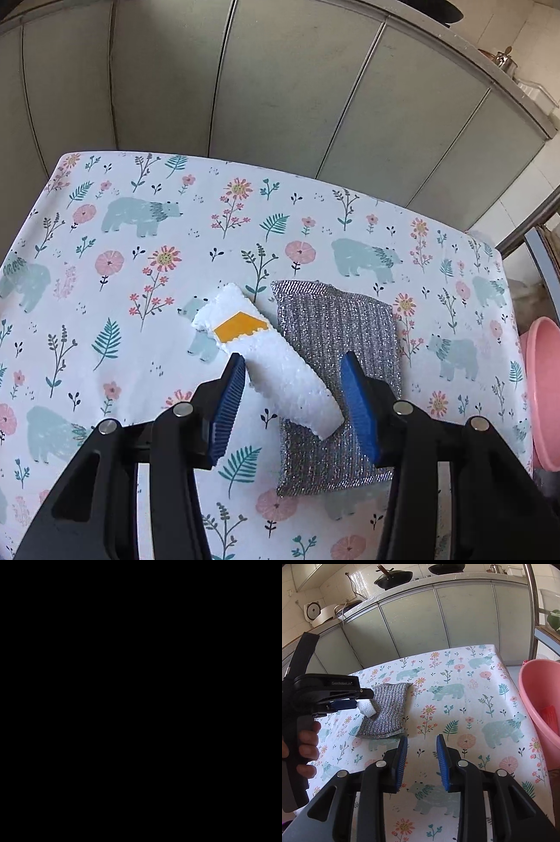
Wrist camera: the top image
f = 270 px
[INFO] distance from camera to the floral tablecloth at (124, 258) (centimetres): 15.1
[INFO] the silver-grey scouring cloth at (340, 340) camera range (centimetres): 15.9
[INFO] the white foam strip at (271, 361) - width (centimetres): 2.7
